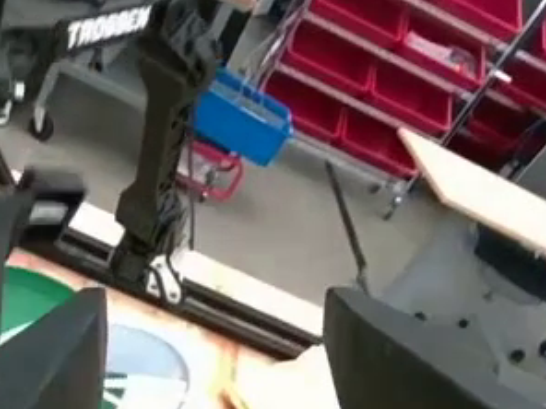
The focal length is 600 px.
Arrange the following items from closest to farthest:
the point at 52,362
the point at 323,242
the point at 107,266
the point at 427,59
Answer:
the point at 52,362 → the point at 107,266 → the point at 323,242 → the point at 427,59

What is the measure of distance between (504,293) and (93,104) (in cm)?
231.9

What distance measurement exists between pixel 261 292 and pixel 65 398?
0.94 metres

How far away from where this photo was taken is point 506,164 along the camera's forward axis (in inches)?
186.45

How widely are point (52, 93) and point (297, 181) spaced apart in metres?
1.67

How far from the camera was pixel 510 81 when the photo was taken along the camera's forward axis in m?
4.38

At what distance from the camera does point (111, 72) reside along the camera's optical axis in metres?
2.81

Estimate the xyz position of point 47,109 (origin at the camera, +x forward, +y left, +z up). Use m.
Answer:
(2.690, 1.070, 0.453)

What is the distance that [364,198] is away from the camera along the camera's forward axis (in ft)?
13.93

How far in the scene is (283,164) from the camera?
3989mm

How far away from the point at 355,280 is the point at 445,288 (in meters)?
0.43

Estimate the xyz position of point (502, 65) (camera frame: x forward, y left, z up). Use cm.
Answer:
(413.6, -143.2, 89.0)

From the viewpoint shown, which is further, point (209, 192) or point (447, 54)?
point (447, 54)

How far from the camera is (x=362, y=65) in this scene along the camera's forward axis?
378.6 cm

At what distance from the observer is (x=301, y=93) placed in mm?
3794

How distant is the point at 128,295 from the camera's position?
82.3 centimetres

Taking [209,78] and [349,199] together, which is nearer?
[209,78]

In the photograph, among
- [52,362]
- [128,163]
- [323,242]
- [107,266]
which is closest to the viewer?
[52,362]

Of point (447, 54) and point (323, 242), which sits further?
point (447, 54)

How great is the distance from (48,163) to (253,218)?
3.675 feet

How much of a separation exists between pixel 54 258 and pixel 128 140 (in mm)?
2358

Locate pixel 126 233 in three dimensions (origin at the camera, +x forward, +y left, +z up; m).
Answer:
(0.806, 0.204, -0.040)

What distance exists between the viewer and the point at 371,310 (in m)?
0.10
